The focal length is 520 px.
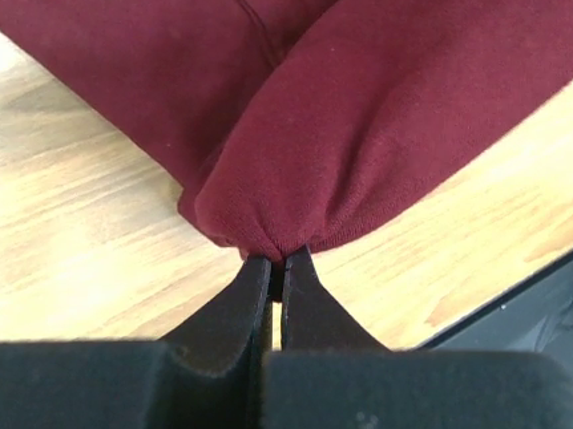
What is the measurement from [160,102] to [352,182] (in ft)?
0.489

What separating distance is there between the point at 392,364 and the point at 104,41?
244 mm

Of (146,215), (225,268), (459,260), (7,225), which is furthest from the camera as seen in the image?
(459,260)

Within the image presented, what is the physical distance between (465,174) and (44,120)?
0.280m

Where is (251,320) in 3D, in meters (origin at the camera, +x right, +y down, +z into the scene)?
(-0.006, 0.017, 0.088)

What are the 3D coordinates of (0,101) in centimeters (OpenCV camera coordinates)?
(-13.0, -5.2, 23.7)

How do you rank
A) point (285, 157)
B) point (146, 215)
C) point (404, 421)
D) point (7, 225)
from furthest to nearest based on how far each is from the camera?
point (146, 215) → point (7, 225) → point (285, 157) → point (404, 421)

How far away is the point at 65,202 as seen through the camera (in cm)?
26.0

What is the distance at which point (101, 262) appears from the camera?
276 mm

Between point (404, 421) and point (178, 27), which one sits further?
point (178, 27)

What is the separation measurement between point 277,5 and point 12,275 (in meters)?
0.189

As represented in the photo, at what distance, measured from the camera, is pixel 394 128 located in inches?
5.42

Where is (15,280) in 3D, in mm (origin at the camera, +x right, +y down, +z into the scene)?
(-132, 32, 259)

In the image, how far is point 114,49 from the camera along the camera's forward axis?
24.3 centimetres

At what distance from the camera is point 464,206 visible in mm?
385

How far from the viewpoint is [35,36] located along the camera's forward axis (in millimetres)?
231

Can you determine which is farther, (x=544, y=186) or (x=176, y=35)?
(x=544, y=186)

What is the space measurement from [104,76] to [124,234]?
0.270ft

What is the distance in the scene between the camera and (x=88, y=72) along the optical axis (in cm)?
24.3

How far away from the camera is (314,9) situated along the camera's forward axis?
0.277 metres

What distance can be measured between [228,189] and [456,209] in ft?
0.927

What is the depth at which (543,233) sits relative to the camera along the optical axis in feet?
1.425

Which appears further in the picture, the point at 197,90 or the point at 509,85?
the point at 197,90
